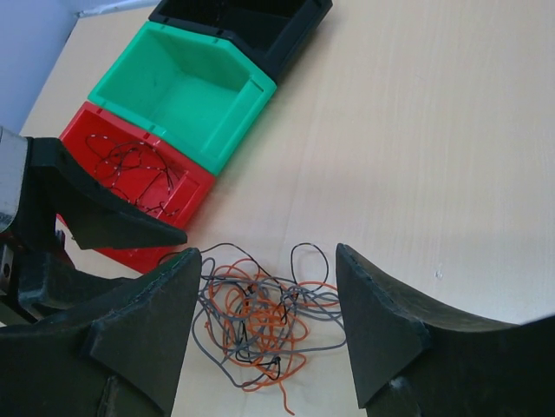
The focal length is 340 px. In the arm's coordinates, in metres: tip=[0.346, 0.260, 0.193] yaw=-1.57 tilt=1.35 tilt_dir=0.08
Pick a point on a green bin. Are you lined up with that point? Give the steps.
Green bin: pixel (186, 86)
Going straight down, the gripper lands at: (342, 315)
Gap right in the image ≈ -0.177 m
Gap up in the image ≈ 0.305 m
Image right, in the arm's axes = (cos(yaw), sin(yaw)) = (cos(-1.57), sin(-1.57)) = (0.001, -1.000)
Image up, in the arm's axes = (-sin(yaw), cos(yaw)) = (1.000, 0.001)
Move = gap right · image right + gap up · image up = -0.177 · (0.001, -1.000) + 0.305 · (1.000, 0.001) = (0.305, 0.177) m
Goal = tip + move = (0.346, 0.260) + (0.305, 0.177) = (0.651, 0.437) m
Length of the move = √(0.305² + 0.177²) = 0.353 m
Lined up (within 0.02 m)? 0.353 ≥ 0.02, so no
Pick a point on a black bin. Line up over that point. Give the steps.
Black bin: pixel (269, 29)
Going straight down, the gripper lands at: (342, 315)
Gap right in the image ≈ -0.056 m
Gap up in the image ≈ 0.356 m
Image right, in the arm's axes = (cos(yaw), sin(yaw)) = (cos(-1.57), sin(-1.57)) = (0.001, -1.000)
Image up, in the arm's axes = (-sin(yaw), cos(yaw)) = (1.000, 0.001)
Move = gap right · image right + gap up · image up = -0.056 · (0.001, -1.000) + 0.356 · (1.000, 0.001) = (0.356, 0.056) m
Goal = tip + move = (0.346, 0.260) + (0.356, 0.056) = (0.702, 0.316) m
Length of the move = √(0.356² + 0.056²) = 0.360 m
Already lined up (within 0.02 m)? 0.360 ≥ 0.02, so no
